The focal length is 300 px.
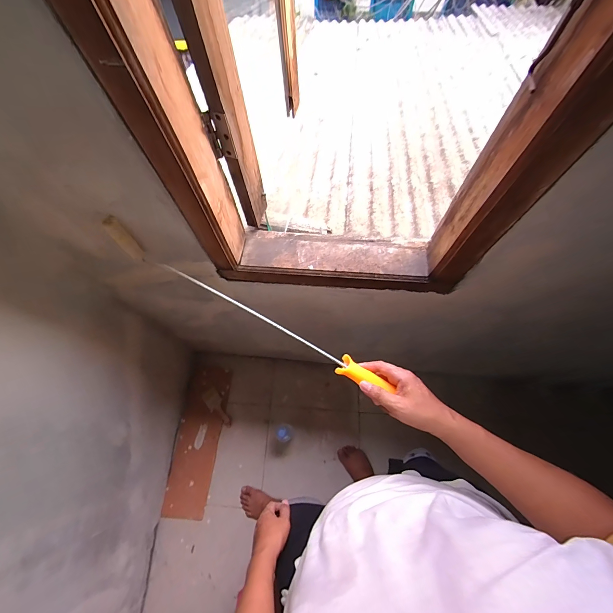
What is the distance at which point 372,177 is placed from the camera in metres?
1.137

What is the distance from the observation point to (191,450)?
1.288 meters

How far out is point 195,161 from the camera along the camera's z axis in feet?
1.284

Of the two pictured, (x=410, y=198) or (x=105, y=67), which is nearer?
(x=105, y=67)

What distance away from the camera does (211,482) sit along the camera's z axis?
4.136 feet

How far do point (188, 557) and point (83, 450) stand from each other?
0.702 metres

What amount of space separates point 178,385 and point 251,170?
105.2cm

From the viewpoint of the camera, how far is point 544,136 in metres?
0.301

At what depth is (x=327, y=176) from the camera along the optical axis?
1.183m

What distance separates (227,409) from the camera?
1345mm

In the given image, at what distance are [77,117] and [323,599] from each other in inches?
21.51

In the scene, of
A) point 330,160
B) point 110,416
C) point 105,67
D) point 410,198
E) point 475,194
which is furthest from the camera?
point 330,160

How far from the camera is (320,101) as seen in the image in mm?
1513

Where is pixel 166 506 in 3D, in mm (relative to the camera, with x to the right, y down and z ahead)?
(-570, 814, 1216)

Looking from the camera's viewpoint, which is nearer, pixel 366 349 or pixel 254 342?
pixel 366 349

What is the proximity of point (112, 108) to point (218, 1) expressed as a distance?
0.610 ft

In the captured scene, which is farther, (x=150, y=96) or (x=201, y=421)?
(x=201, y=421)

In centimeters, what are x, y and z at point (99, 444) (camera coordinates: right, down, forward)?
(-59.6, 39.6, 86.0)

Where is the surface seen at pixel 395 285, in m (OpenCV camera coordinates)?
(0.182, -0.042, 0.613)

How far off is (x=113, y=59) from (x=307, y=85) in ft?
5.718

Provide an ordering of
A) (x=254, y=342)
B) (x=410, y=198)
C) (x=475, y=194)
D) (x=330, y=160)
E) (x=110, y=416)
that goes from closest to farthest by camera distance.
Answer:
1. (x=475, y=194)
2. (x=110, y=416)
3. (x=410, y=198)
4. (x=330, y=160)
5. (x=254, y=342)

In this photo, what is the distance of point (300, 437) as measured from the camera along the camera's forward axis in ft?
4.271

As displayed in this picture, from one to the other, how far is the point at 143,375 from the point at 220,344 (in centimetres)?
36.9
